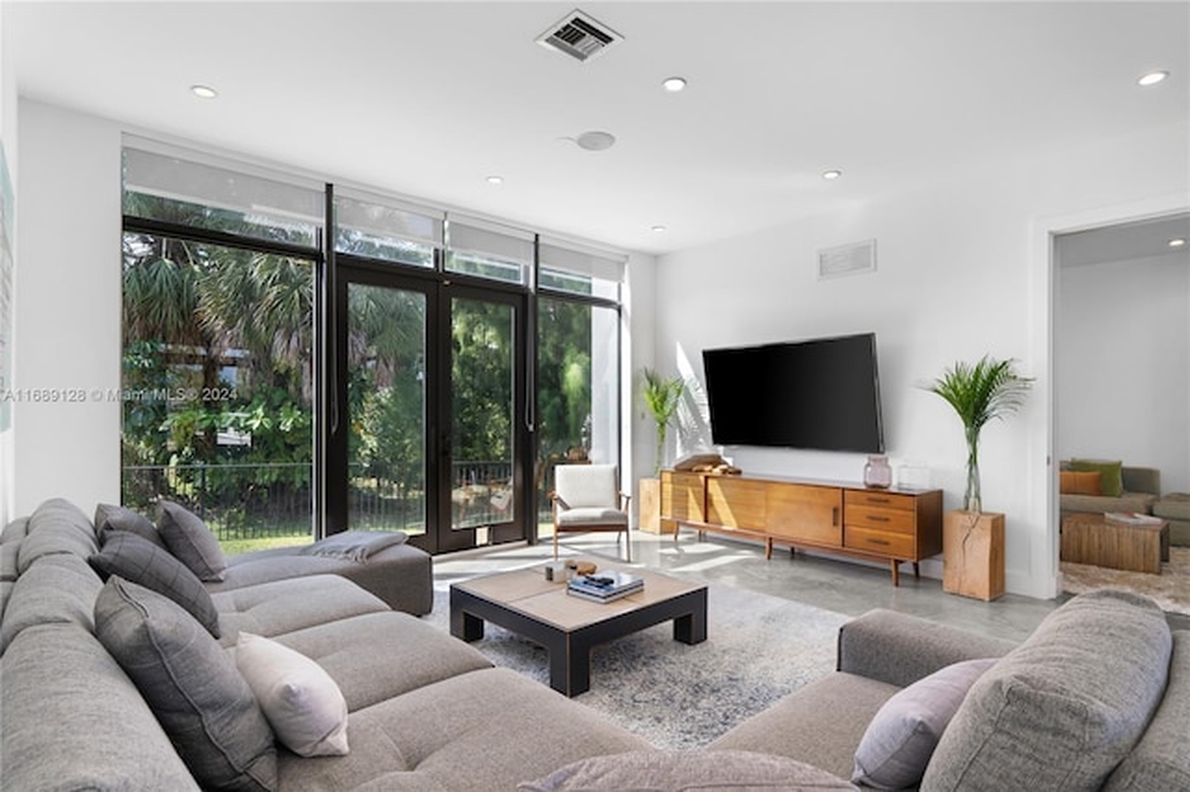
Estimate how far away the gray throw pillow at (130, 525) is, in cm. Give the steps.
Opposite edges: (94, 527), (158, 532)
Actual size ≈ 27.1 cm
Size in the image = √((158 − 94)² + (532 − 527)²) = 64 px
Focal length ≈ 650 px
Distance = focal length × actual size / size in the image = 650 × 27.1 / 64 = 275.2 cm
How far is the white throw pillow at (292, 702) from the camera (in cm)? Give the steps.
Opposite edges: (260, 635), (327, 757)
Actual size ≈ 32.2 cm
Size in the image = √((327 − 260)² + (757 − 635)²) = 139 px
Distance = focal length × actual size / size in the image = 650 × 32.2 / 139 = 150.6 cm
